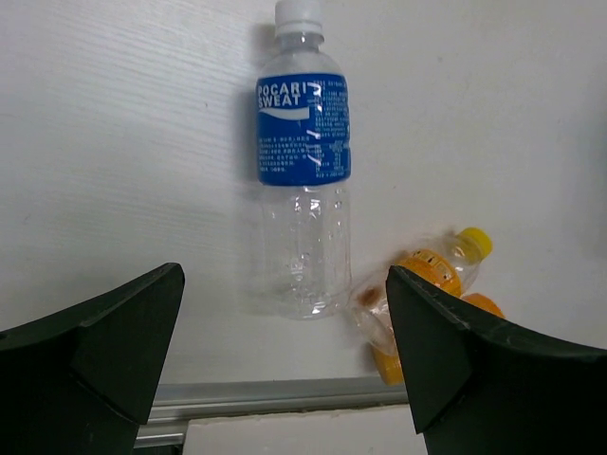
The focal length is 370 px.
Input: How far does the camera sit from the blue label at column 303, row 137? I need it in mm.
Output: 224 millimeters
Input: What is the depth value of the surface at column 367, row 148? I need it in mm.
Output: 311 millimeters
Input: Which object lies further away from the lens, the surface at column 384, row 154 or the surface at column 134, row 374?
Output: The surface at column 384, row 154
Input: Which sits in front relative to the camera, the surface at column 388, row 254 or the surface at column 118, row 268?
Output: The surface at column 118, row 268
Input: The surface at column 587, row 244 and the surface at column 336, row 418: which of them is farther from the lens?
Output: The surface at column 587, row 244
